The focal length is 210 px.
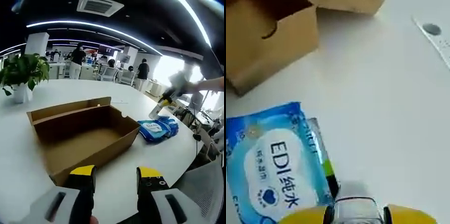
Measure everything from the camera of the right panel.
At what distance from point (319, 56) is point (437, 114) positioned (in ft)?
0.69

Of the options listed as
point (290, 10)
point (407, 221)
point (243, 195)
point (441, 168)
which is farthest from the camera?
point (290, 10)

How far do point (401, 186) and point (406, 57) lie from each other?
21.6cm

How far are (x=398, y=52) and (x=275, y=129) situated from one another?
24.5cm

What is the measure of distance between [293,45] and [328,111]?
0.11 metres

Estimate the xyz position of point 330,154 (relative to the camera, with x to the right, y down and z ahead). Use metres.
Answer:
(-0.010, 0.054, 0.266)

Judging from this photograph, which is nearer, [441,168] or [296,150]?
[296,150]

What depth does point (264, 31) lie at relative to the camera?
0.36 meters

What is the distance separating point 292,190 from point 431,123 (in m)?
0.21

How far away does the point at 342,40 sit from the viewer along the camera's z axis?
0.35 meters

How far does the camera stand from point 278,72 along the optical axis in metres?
0.32

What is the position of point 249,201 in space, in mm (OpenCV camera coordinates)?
(-99, 96, 199)

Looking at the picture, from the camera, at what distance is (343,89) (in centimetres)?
30.9

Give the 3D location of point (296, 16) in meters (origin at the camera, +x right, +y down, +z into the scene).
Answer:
(-0.057, -0.128, 0.258)

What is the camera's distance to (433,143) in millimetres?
274

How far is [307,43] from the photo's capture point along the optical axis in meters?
0.32

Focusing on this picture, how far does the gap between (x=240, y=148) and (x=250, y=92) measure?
0.354 ft

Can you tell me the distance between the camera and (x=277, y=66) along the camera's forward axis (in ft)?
1.02

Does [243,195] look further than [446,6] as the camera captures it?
No

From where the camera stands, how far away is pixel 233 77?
26.1 centimetres

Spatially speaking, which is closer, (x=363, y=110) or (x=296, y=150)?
(x=296, y=150)

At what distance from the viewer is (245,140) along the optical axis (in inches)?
9.10

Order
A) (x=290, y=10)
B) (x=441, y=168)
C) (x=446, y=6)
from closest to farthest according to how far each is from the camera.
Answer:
(x=441, y=168), (x=290, y=10), (x=446, y=6)
